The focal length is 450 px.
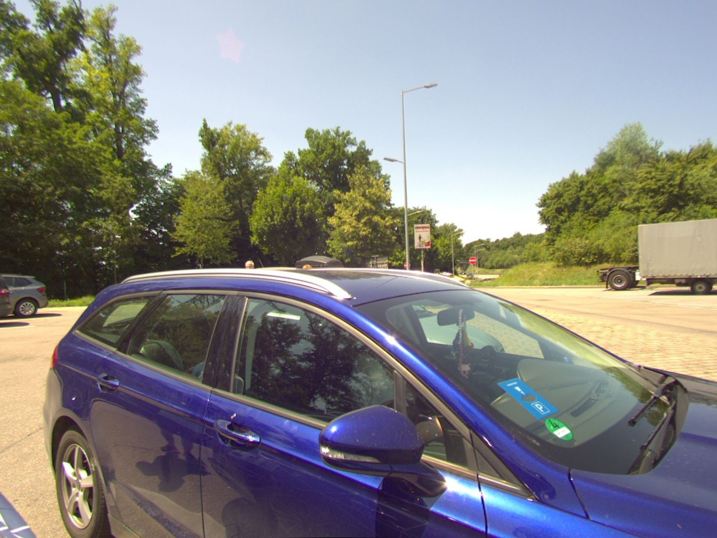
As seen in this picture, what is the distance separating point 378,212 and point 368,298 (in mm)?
22290

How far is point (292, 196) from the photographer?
35.6 m

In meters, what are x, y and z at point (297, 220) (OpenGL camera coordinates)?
(-4.75, 3.69, -34.56)

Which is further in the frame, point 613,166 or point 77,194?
point 613,166

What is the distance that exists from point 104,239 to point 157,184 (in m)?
12.7

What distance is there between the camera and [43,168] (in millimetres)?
24501

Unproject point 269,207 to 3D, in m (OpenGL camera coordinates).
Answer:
(-6.94, 4.67, -34.64)

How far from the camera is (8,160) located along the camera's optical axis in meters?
24.4

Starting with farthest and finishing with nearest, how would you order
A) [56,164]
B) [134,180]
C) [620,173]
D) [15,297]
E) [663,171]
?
1. [620,173]
2. [663,171]
3. [134,180]
4. [56,164]
5. [15,297]

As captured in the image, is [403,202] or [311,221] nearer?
[403,202]

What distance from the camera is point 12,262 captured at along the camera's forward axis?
75.1 feet

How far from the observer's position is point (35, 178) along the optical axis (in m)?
24.0

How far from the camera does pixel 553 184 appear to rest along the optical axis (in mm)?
51652

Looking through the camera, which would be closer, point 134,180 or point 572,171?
point 134,180

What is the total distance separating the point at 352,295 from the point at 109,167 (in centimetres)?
3385

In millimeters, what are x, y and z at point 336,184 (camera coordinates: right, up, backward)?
(-3528, 13152, -71317)

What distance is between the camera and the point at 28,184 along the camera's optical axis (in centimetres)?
2460

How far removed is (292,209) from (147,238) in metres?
14.4

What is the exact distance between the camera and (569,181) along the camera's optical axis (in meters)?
49.1

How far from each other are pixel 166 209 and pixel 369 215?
2271 cm

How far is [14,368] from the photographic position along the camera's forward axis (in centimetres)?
702

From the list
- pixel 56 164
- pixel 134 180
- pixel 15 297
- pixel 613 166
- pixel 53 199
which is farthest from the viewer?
pixel 613 166

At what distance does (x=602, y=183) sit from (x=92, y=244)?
158 feet
